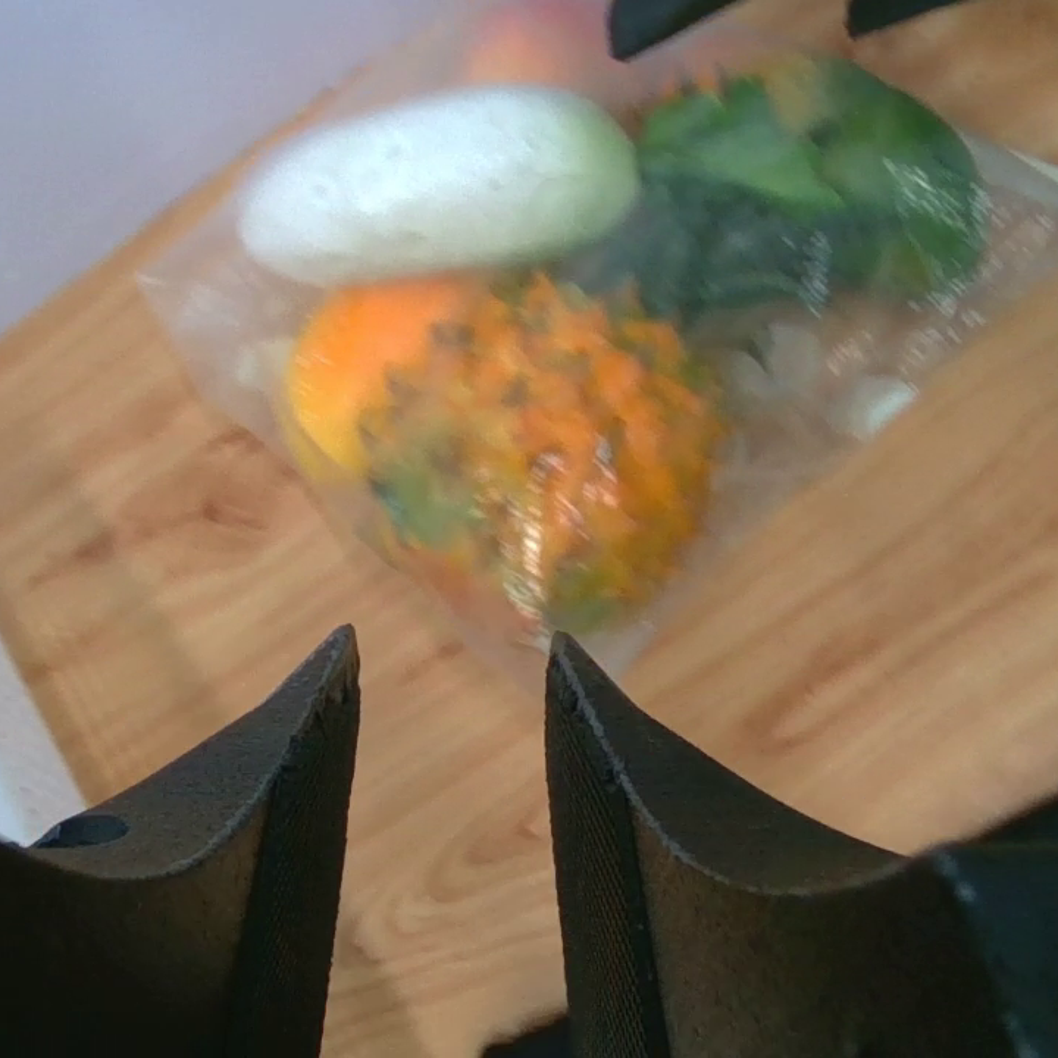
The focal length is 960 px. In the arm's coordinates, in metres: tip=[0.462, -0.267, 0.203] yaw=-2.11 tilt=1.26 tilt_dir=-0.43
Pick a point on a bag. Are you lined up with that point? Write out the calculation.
Bag: pixel (589, 281)
Going straight down, the gripper lands at: (623, 790)
Gap right in the image ≈ 0.010 m (as if seen from straight overhead; perspective puts the point's pixel left of the landing spot)
Gap up in the image ≈ 0.133 m
Image right, in the arm's axes = (cos(yaw), sin(yaw)) = (cos(-2.11), sin(-2.11)) = (-0.513, -0.858)
Image up, in the arm's axes = (-sin(yaw), cos(yaw)) = (0.858, -0.513)
Move = gap right × image right + gap up × image up = 0.010 × (-0.513, -0.858) + 0.133 × (0.858, -0.513) = (0.109, -0.077) m
Goal = tip + move = (0.462, -0.267) + (0.109, -0.077) = (0.571, -0.344) m
Length of the move = √(0.109² + (-0.077)²) = 0.133 m
Lined up (within 0.02 m)? 0.133 ≥ 0.02, so no
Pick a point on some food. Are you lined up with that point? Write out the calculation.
Food: pixel (478, 178)
Going straight down, the gripper lands at: (623, 790)
Gap right in the image ≈ -0.019 m
Gap up in the image ≈ 0.162 m
Image right, in the arm's axes = (cos(yaw), sin(yaw)) = (cos(-2.11), sin(-2.11)) = (-0.513, -0.858)
Image up, in the arm's axes = (-sin(yaw), cos(yaw)) = (0.858, -0.513)
Move = gap right × image right + gap up × image up = -0.019 × (-0.513, -0.858) + 0.162 × (0.858, -0.513) = (0.149, -0.067) m
Goal = tip + move = (0.462, -0.267) + (0.149, -0.067) = (0.611, -0.334) m
Length of the move = √(0.149² + (-0.067)²) = 0.163 m
Lined up (within 0.02 m)? 0.163 ≥ 0.02, so no
